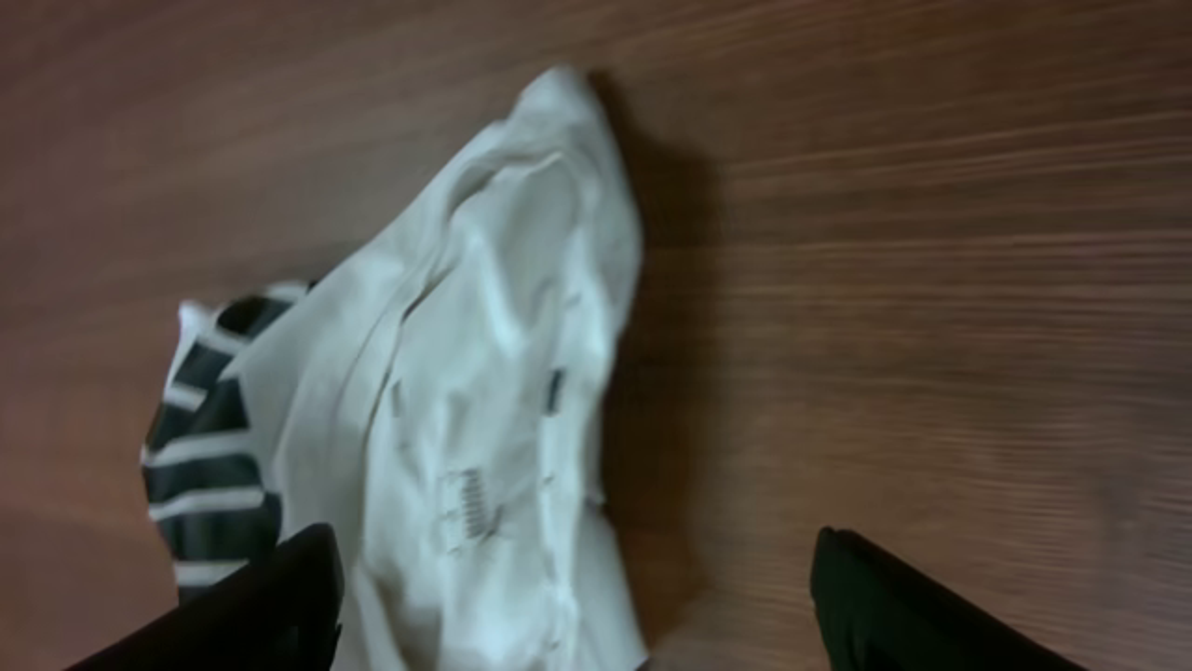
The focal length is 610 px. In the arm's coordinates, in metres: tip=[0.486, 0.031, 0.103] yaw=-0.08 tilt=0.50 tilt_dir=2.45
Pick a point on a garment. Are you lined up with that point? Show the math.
Garment: at (379, 410)
Spot straight below the gripper: (732, 393)
Gap right in the image ≈ -0.119 m
Gap up in the image ≈ -0.011 m
Image right, in the arm's axes = (cos(yaw), sin(yaw)) = (cos(-0.08), sin(-0.08)) = (0.997, -0.080)
Image up, in the arm's axes = (-sin(yaw), cos(yaw)) = (0.080, 0.997)
Move = gap right * image right + gap up * image up = -0.119 * (0.997, -0.080) + (-0.011) * (0.080, 0.997) = (-0.120, -0.001) m
Goal = tip + move = (0.486, 0.031) + (-0.120, -0.001) = (0.366, 0.030) m
Distance to move = sqrt((-0.120)^2 + (-0.001)^2) = 0.120 m
Lined up (within 0.02 m)? 0.120 >= 0.02, so no
